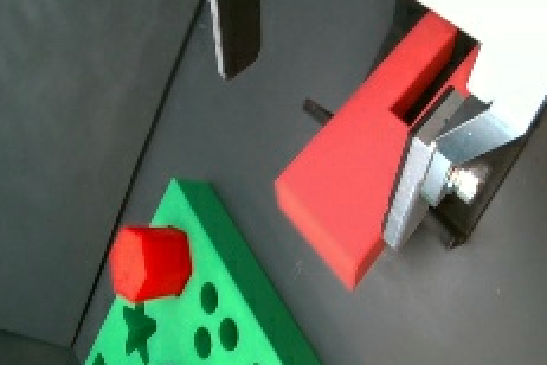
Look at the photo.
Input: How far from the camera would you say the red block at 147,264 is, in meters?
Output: Approximately 0.308 m.
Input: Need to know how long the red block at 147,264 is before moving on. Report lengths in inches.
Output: Approximately 2.7 in.
